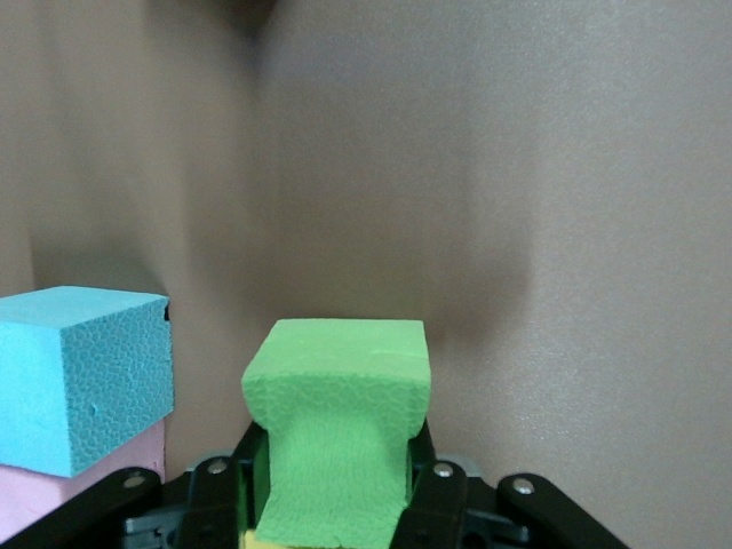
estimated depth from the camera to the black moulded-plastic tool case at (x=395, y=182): can't see any black moulded-plastic tool case
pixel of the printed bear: no printed bear in view
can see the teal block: yes
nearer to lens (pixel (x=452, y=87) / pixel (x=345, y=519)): pixel (x=345, y=519)
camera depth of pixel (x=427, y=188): 17.4 centimeters
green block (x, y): (x=339, y=440)
